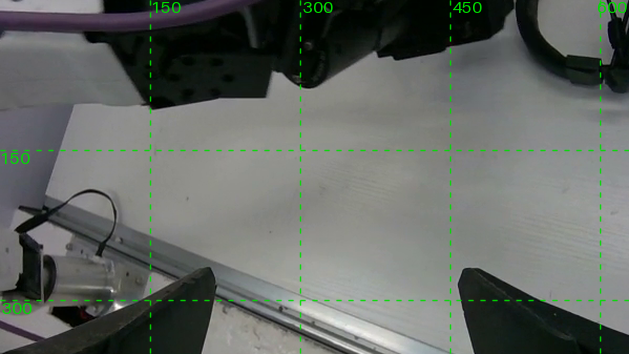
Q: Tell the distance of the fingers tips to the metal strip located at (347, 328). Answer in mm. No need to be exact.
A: approximately 271 mm
